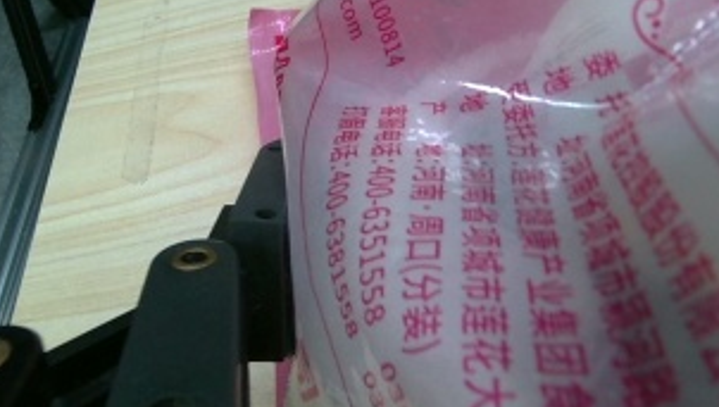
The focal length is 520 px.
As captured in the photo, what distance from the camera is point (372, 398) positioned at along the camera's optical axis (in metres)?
0.07

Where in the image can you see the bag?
(594, 189)

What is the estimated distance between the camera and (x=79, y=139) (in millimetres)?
173

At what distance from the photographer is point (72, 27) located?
120.1 cm

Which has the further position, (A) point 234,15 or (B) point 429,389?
(A) point 234,15

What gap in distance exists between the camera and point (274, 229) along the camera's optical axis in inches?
3.51

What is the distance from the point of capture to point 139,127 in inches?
6.65

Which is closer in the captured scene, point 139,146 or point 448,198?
point 448,198

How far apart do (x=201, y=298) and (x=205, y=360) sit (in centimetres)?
1.1

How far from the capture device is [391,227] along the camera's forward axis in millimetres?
81

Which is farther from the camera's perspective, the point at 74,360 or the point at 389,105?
the point at 389,105

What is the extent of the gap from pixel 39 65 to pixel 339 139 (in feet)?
4.04

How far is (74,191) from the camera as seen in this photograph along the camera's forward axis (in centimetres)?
16.2

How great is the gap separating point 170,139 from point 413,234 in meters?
0.11

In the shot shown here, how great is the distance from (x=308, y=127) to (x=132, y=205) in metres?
0.08

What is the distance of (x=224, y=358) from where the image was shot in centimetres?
5.9

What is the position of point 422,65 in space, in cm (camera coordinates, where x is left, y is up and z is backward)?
(-1.4, 3.0, -11.0)

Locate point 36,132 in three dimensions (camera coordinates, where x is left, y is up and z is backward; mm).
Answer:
(658, 146, -1039)
